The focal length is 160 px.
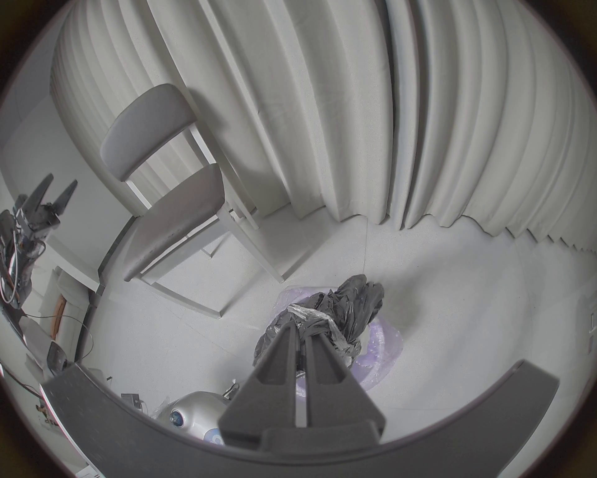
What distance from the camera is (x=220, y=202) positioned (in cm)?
32.7

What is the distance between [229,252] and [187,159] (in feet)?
1.886

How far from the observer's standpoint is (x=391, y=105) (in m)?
0.312

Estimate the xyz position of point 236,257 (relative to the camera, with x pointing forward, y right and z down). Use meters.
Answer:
(0.810, -0.325, 0.098)

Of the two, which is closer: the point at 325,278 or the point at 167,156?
the point at 325,278

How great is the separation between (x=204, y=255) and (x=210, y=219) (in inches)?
25.99

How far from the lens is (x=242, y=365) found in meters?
0.487

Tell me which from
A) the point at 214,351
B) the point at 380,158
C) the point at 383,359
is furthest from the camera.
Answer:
the point at 214,351

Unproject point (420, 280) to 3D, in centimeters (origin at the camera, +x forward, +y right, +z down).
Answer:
(49.3, 44.5, 15.2)

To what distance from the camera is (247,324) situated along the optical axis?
1.907 feet

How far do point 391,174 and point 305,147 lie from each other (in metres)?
0.339

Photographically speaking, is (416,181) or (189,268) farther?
(189,268)

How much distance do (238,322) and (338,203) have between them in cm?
64.2

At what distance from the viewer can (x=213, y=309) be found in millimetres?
660

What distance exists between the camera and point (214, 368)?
0.494 meters

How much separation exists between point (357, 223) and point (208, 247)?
0.872m

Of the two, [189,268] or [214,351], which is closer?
[214,351]

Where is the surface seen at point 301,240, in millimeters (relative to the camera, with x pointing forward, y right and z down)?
(759, 14, 6)

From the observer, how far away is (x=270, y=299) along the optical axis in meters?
0.622

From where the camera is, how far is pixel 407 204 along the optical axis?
53.9 centimetres

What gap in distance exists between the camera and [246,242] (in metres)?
0.439

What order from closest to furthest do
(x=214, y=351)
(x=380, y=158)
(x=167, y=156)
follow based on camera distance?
(x=380, y=158) → (x=214, y=351) → (x=167, y=156)

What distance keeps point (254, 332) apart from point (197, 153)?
2.695 ft
